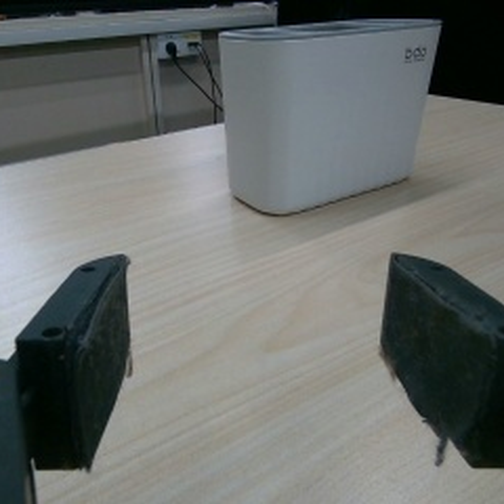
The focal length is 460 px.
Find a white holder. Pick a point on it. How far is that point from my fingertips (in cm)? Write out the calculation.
Where the fingertips would meet: pixel (259, 282), depth: about 11.4 cm
White holder: pixel (326, 112), depth: about 28.1 cm
Ahead = object depth - fingertip depth = 28.1 - 11.4 = 16.7 cm
Right of the fingertips: about 5.6 cm
Down from the fingertips: about -9.4 cm
Total distance = sqrt(ahead^2 + right^2 + down^2) = sqrt(16.7^2 + 5.6^2 + (-9.4)^2) = 20.0 cm
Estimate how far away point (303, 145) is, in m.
0.284
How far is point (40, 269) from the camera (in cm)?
25.8
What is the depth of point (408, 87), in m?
0.308
